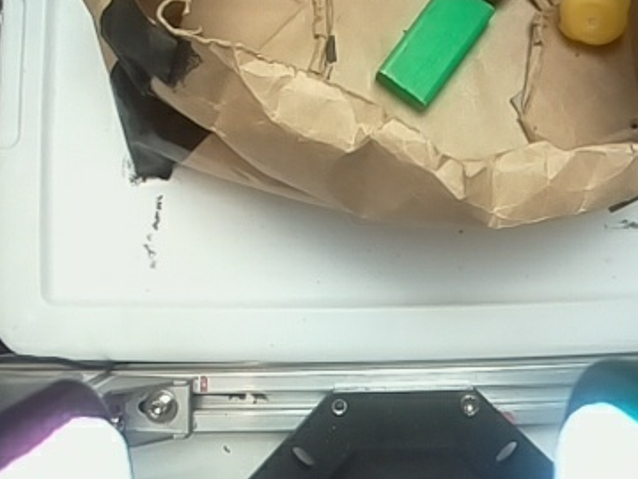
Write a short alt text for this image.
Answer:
A gripper's view of a crumpled brown container holding a green block and a yellow object on a white surface.
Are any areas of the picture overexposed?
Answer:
Yes, the bright spots in both bottom corners.
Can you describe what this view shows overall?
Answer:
A crumpled brown paper or cardboard container with black tape on its edge sits on a white surface, with a green block and a rounded yellow object inside it. Below the white surface is a metal rail, and parts of the gripper, including a dark plate with screws, show along the bottom edge.
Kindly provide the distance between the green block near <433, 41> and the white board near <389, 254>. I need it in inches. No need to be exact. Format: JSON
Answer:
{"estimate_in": 4}
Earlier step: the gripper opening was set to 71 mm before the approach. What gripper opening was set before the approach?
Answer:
71 mm
